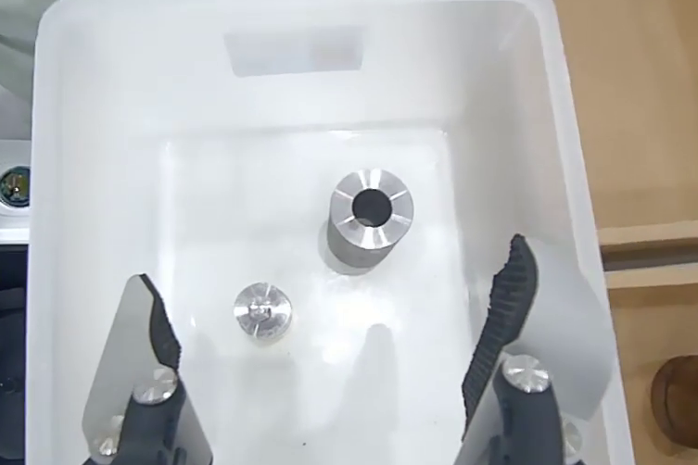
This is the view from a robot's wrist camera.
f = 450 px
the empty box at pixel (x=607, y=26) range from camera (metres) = 0.282
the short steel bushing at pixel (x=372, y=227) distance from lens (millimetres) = 200
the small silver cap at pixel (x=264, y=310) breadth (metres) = 0.026
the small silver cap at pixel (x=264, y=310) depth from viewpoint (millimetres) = 192
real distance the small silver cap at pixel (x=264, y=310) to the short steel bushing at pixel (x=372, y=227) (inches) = 2.4
